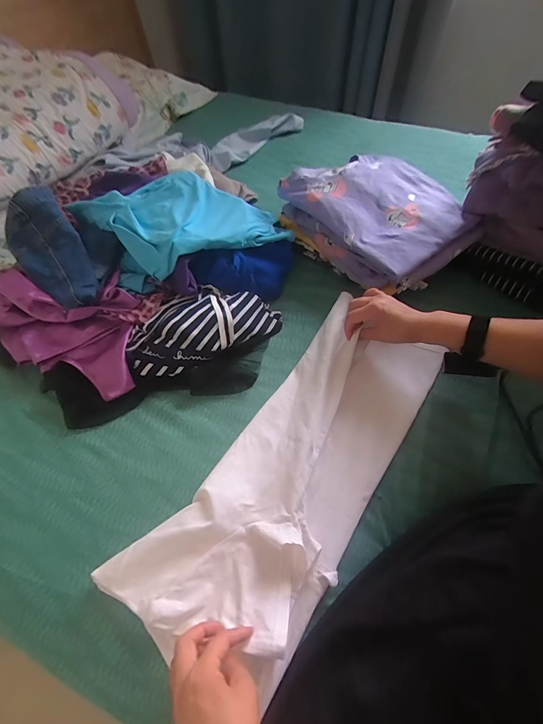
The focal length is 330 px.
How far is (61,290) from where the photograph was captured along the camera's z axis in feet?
1.871

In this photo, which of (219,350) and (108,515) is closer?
(108,515)

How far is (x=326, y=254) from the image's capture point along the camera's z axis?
691 millimetres

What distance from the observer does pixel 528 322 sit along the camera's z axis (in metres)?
0.429

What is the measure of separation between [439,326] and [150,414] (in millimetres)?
461

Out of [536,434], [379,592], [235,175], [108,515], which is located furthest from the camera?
[235,175]

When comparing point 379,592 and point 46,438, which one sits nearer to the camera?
point 379,592

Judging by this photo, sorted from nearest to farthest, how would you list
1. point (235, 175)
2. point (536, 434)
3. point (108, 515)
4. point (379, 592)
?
point (379, 592)
point (108, 515)
point (536, 434)
point (235, 175)

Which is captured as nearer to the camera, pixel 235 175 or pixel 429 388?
pixel 429 388

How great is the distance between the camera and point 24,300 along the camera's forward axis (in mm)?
568

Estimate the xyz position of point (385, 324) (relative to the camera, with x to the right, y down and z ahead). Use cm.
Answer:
(17.3, -5.6, 50.4)

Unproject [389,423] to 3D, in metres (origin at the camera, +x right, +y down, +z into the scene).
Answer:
(0.188, 0.098, 0.531)

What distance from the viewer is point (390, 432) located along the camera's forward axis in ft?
1.712

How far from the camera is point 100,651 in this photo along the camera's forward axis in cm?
40.7

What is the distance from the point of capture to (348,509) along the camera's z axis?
0.461 meters

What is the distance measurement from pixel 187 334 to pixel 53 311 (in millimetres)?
243

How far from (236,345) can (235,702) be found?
43.5cm

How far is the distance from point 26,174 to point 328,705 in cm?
104.0

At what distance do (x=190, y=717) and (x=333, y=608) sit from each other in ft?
0.634

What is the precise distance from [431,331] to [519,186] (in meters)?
0.333

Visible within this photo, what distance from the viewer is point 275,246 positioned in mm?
656

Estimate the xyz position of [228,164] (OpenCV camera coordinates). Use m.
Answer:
(-0.120, -0.544, 0.922)

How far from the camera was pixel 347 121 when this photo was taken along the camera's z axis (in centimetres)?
107.5
